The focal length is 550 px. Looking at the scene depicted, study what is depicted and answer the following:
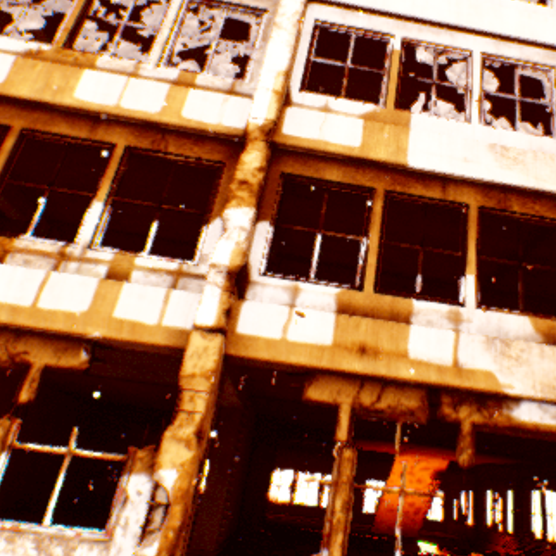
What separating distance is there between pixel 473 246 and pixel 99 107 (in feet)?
18.3

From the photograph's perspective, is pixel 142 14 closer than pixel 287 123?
No

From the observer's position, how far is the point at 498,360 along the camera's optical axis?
677 centimetres

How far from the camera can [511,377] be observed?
22.0ft

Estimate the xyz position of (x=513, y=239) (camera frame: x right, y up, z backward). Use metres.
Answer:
(4.44, 0.72, -9.78)

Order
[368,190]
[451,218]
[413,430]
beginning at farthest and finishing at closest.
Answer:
[413,430] → [451,218] → [368,190]

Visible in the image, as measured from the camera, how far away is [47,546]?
6.44m

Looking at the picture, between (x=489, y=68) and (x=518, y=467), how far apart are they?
51.0ft

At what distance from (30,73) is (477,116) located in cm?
658

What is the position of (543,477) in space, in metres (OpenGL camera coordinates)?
(9.04, -6.73, -18.49)

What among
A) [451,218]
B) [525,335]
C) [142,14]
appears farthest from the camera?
[142,14]

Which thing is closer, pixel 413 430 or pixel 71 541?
pixel 71 541

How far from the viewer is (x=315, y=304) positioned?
719cm

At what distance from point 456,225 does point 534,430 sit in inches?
164

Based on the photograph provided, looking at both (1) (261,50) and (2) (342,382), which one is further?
(1) (261,50)

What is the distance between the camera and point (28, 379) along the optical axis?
7.00 metres

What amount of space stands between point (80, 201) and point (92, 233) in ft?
15.1

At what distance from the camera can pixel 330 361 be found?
6.82 m

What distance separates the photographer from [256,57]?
8490mm

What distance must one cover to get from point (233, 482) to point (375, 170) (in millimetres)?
7213

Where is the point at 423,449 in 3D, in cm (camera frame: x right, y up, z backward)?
(484, -550, -1828)

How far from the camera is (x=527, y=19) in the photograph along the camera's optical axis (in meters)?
8.66

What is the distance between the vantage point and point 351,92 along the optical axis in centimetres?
1130
